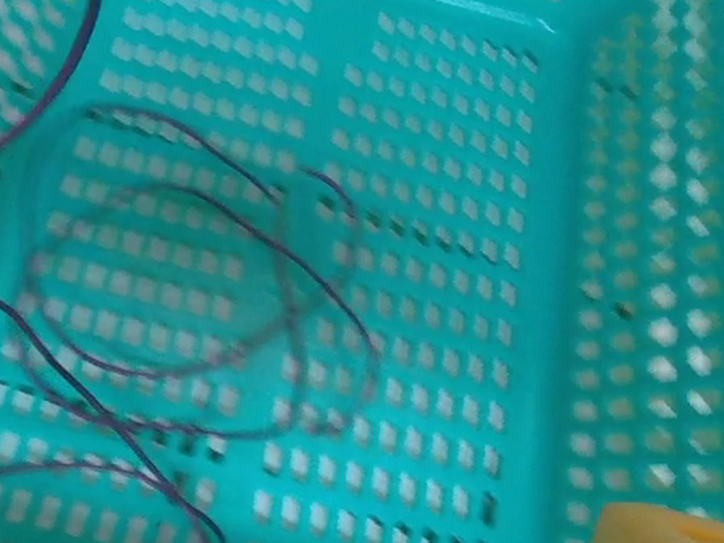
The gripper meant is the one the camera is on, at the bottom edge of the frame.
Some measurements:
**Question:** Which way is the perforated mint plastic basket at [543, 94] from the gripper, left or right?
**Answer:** right

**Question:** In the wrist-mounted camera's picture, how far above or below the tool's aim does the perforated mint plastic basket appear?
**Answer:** up: 3.2cm

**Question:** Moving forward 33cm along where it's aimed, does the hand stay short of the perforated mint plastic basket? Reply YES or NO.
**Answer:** NO

